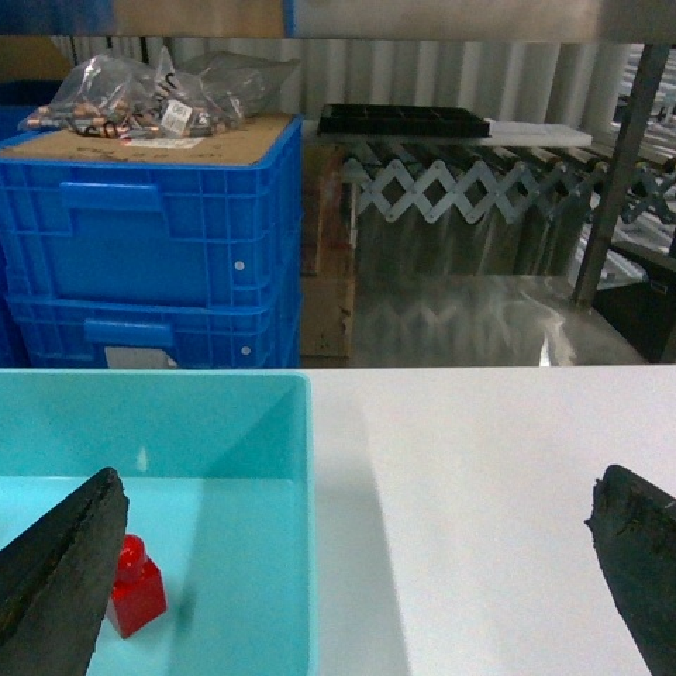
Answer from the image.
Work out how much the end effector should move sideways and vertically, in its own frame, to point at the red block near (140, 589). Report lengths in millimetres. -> Move the gripper 107 mm left and 219 mm down.
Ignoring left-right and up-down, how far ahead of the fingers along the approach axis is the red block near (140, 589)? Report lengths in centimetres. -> 14.2 cm.
